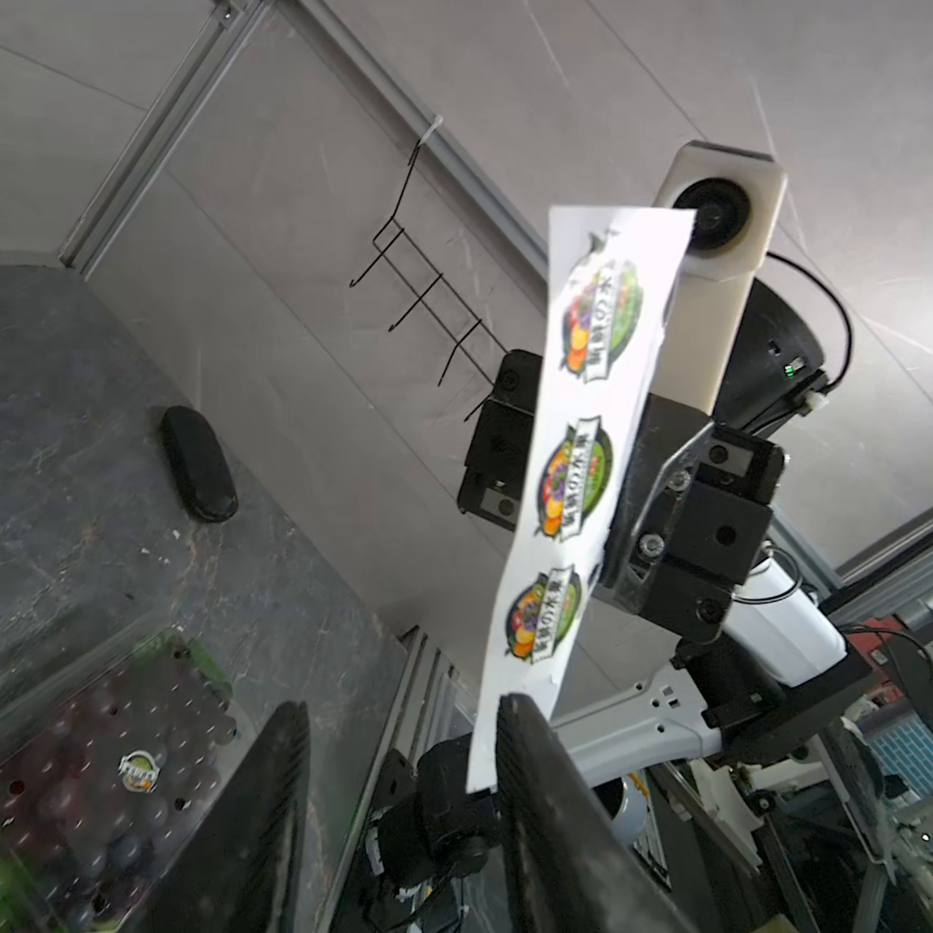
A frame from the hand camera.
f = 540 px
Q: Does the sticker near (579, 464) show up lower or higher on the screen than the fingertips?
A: higher
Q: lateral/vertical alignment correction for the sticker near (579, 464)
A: right: 31 mm, up: 39 mm
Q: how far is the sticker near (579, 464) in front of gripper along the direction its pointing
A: around 19 mm
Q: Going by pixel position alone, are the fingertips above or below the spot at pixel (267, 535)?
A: below
